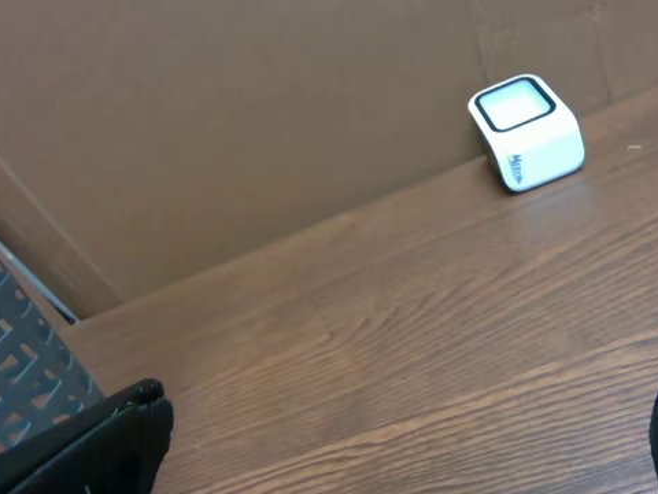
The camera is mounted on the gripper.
> Left of the end effector or right of it, where's the grey basket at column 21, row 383? Use a full sentence.
Relative to the end effector, the grey basket falls on the left.
> Estimate how much forward motion is left before the fingertips come level with the grey basket. I need it in inches. Use a full sentence.
The forward distance from the fingertips along the gripper's axis to the grey basket is 4.7 inches.
